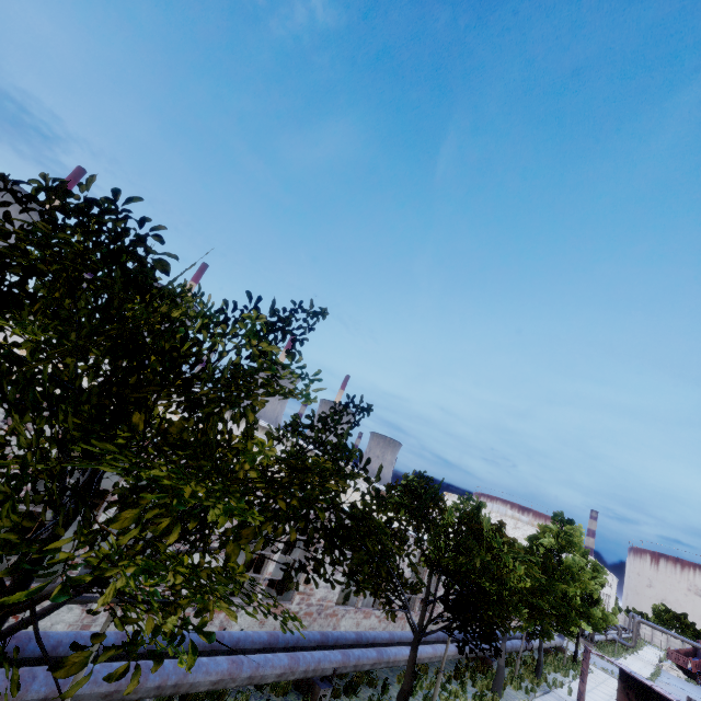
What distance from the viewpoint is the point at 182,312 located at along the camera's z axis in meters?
3.98

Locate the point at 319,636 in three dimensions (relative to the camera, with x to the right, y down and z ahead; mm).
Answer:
(-1046, 9602, 11750)

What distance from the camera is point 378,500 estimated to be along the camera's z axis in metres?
4.34

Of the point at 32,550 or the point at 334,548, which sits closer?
the point at 32,550

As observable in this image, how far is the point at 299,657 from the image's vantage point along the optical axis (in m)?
9.91

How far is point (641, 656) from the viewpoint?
56.9 meters

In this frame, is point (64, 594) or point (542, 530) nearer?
point (64, 594)

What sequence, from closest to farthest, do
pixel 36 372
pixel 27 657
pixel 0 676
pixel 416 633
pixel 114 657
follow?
pixel 36 372 < pixel 0 676 < pixel 27 657 < pixel 114 657 < pixel 416 633

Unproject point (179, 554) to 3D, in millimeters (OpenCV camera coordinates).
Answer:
(-2136, 2545, 4367)

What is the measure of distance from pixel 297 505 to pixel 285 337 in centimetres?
224

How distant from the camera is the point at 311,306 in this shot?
20.9ft

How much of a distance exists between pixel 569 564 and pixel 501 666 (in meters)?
9.10

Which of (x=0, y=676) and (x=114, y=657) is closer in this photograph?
(x=0, y=676)

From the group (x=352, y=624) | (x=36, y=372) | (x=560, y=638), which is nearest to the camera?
(x=36, y=372)

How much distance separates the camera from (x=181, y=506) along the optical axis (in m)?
2.23

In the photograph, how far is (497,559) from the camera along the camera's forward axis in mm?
11250

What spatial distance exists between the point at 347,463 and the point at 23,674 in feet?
21.6

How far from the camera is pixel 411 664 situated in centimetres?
1091

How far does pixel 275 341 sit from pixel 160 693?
7926mm

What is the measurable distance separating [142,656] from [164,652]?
0.49 meters

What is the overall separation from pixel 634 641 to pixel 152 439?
3172 inches

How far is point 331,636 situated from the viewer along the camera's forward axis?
12148 millimetres

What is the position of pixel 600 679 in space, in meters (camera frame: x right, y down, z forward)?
(20.82, 27.38, 29.16)
